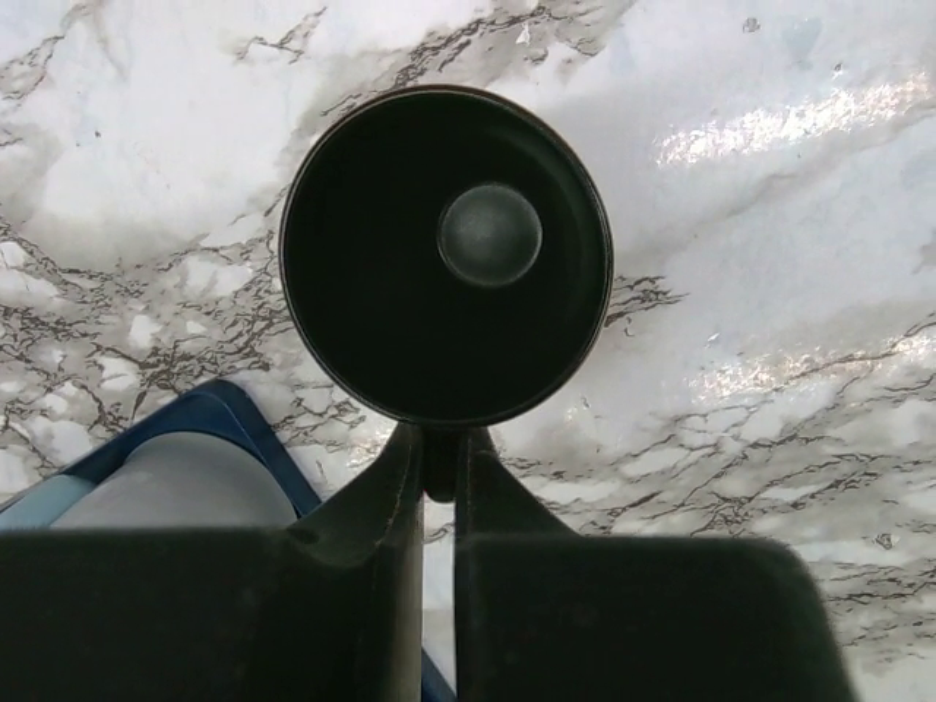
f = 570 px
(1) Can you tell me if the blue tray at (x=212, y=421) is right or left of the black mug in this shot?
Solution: Left
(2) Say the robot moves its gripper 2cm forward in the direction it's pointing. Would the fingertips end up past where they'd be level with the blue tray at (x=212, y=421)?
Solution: No
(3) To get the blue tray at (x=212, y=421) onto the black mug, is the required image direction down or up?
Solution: Up
